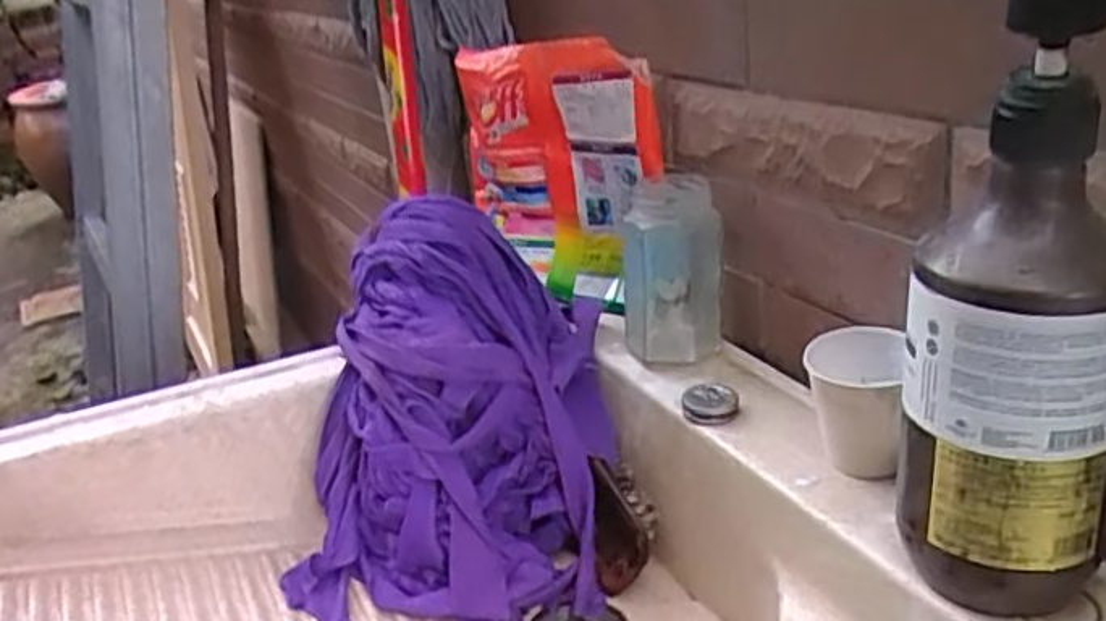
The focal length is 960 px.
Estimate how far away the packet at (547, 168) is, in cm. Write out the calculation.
Opposite edges: (562, 38), (562, 301)
Real size: about 19.3 cm
Apparent size = 301 - 38 = 263 px
Depth = focal length * real size / apparent size = 960 * 19.3 / 263 = 70.4 cm
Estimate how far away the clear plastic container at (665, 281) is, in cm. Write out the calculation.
Opposite edges: (671, 173), (671, 364)
Real size: about 12.7 cm
Apparent size = 364 - 173 = 191 px
Depth = focal length * real size / apparent size = 960 * 12.7 / 191 = 63.8 cm
